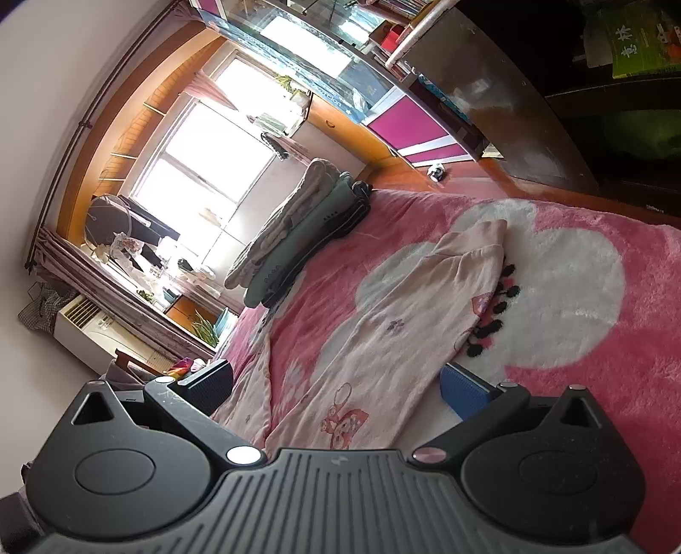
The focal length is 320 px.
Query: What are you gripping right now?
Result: Nothing, the gripper is empty.
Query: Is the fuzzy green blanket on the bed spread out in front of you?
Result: It's pink and white, not green.
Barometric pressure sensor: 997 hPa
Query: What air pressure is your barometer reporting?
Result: 997 hPa
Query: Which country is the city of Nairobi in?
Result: Nairobi is in Kenya.
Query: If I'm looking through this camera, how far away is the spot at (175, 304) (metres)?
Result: 3.140
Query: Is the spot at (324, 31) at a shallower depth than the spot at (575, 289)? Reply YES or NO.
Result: NO.
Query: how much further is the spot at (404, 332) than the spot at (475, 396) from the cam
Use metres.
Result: 0.104
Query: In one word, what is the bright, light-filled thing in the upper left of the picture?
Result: Window
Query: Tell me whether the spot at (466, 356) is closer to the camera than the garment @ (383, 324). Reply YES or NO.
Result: YES.
